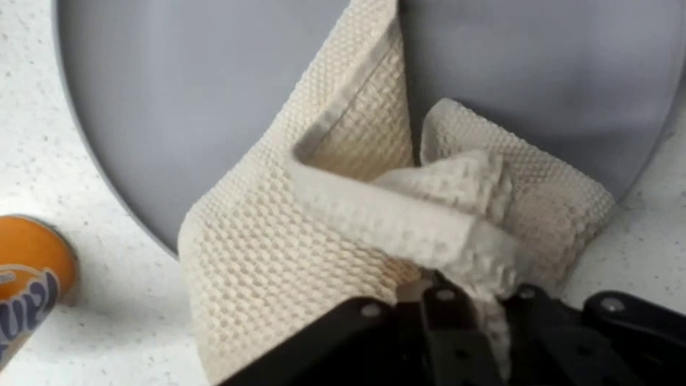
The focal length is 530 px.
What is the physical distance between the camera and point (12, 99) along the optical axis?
258 millimetres

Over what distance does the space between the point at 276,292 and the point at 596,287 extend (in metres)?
0.213

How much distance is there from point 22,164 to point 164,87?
89 millimetres

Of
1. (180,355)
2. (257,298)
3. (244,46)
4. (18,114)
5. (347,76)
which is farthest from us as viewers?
(180,355)

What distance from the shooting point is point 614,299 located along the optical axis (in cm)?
11.9

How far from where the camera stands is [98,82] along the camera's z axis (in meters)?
0.242

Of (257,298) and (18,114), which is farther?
(18,114)

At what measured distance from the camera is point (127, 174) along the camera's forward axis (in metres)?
0.259

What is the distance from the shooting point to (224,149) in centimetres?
26.1

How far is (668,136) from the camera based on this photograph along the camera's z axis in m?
0.253

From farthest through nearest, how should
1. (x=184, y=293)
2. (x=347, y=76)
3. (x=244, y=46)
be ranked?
(x=184, y=293) > (x=244, y=46) > (x=347, y=76)

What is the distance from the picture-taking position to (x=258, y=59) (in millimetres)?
243

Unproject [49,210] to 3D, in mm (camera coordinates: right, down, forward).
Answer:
(-154, 9, 284)

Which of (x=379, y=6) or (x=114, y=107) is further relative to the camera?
(x=114, y=107)

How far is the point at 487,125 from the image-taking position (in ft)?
0.713

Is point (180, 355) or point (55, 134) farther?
point (180, 355)

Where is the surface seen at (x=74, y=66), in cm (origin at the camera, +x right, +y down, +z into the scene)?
(-11.5, -5.4, 23.5)

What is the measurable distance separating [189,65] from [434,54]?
110 mm

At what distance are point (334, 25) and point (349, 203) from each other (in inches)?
4.60

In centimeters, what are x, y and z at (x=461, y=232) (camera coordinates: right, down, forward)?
(2.9, 1.0, 12.9)

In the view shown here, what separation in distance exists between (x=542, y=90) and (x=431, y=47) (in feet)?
0.180

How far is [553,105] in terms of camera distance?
0.245 meters

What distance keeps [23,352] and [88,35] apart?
0.690 ft
